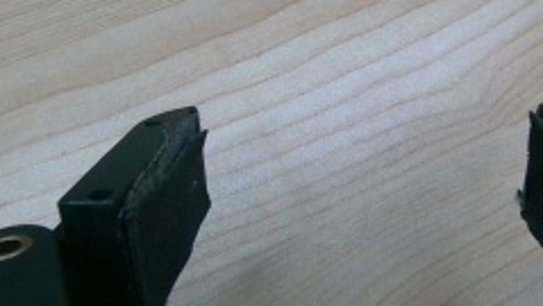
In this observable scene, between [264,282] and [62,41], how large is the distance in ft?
0.319

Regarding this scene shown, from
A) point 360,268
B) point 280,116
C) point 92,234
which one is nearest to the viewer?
point 92,234

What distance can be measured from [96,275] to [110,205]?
1.2cm

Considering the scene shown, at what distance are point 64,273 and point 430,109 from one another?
0.335 ft

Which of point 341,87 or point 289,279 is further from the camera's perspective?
point 341,87

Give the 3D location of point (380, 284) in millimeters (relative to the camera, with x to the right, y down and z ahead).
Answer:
(26, 31, 115)

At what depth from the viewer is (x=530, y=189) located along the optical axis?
0.314 ft

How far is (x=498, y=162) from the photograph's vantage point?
0.417 ft

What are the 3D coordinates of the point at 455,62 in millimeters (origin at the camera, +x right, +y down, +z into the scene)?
(56, -28, 144)

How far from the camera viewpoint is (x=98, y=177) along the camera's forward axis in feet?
0.267

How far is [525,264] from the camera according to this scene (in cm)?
11.4

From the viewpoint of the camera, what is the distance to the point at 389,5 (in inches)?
6.14

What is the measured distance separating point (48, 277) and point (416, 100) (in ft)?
0.342

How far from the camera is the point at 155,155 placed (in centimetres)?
8.7

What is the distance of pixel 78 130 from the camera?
142 mm

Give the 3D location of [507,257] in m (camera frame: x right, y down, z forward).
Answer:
(0.058, 0.026, 0.115)

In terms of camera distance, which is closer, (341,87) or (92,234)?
(92,234)

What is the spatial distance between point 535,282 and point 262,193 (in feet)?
0.232

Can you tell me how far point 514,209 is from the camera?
12.1cm

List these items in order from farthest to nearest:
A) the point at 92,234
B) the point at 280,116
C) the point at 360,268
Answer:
the point at 280,116
the point at 360,268
the point at 92,234

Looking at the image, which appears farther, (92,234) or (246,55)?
(246,55)

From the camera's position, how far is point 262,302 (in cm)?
11.6

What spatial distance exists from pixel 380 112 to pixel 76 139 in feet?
0.275
